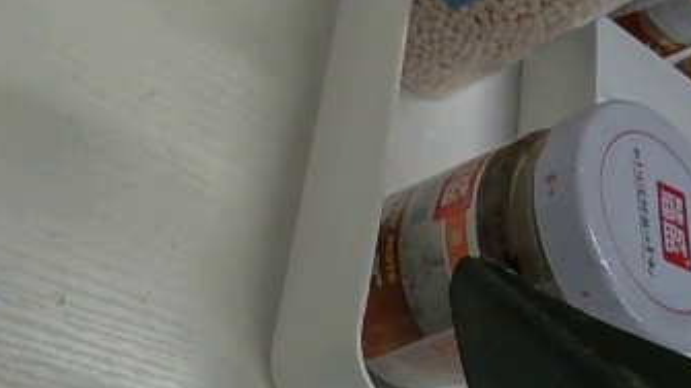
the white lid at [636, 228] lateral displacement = 3.7 inches right
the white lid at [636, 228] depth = 7.2 inches
